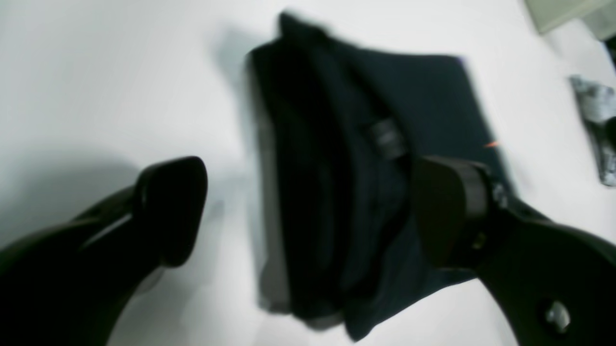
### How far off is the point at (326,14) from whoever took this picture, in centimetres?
~22.5 centimetres

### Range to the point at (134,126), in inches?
~5.6 inches

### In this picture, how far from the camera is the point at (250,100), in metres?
~0.175 metres

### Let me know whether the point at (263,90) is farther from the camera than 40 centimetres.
no

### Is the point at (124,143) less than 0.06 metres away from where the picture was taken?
no

